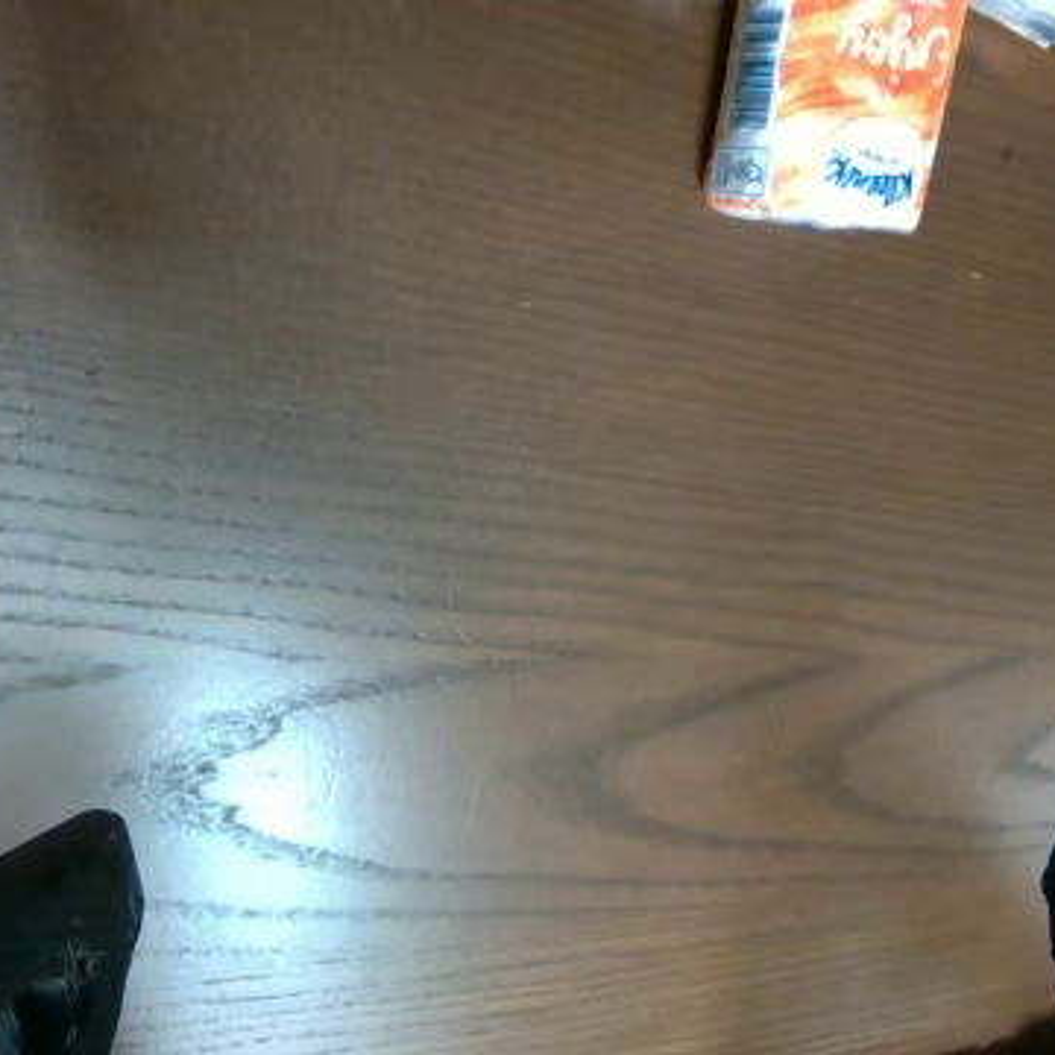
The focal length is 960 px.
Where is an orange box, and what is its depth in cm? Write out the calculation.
Pixel: (842, 63)
Opposite edges: (727, 88), (938, 123)
Apparent span = √((938 - 727)² + (123 - 88)²) = 214 px
Actual span ≈ 5.2 cm
Distance = focal length · actual span / apparent span = 960 · 5.2 / 214 = 23.3 cm
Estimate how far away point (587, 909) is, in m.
0.319
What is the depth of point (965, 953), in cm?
41.7
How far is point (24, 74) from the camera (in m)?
0.186
